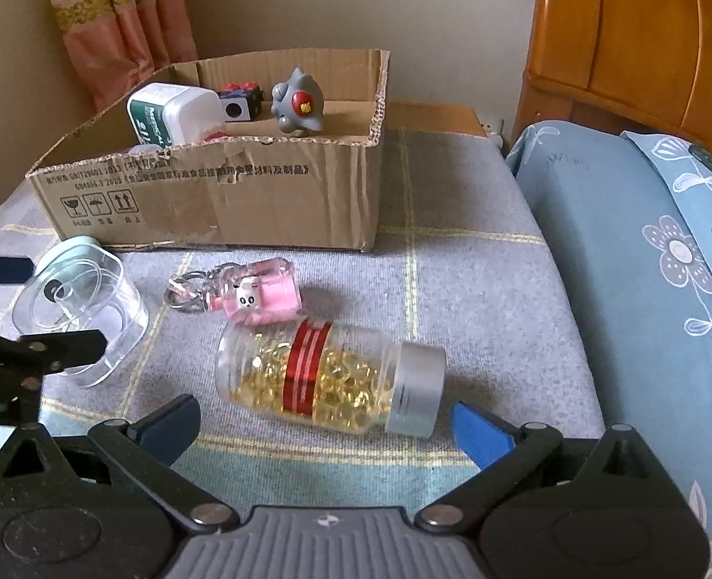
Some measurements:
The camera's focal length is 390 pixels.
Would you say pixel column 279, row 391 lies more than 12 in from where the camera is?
no
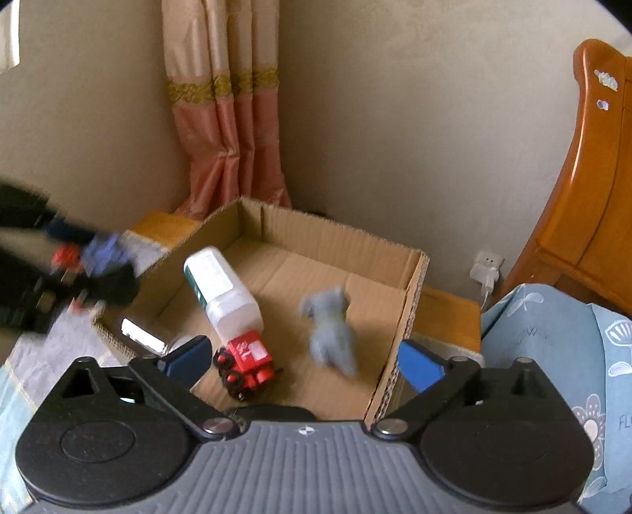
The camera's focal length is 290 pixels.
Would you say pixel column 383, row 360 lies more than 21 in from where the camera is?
no
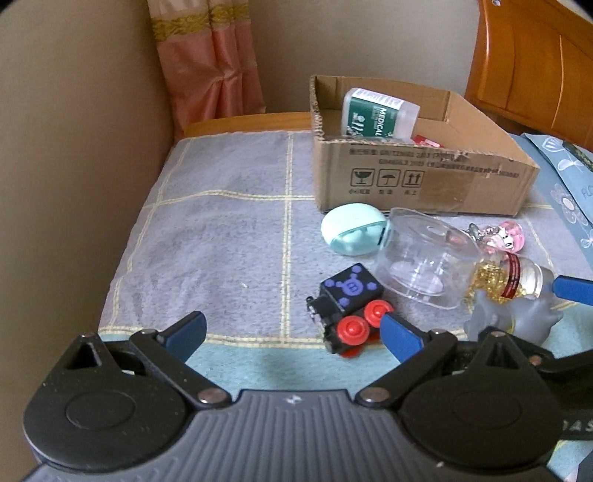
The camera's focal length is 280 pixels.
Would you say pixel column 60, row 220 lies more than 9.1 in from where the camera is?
yes
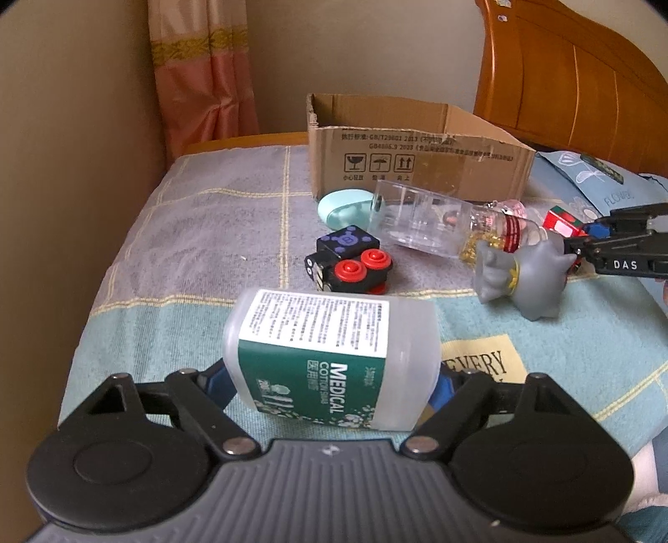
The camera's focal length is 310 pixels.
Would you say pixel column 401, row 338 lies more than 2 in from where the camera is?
yes
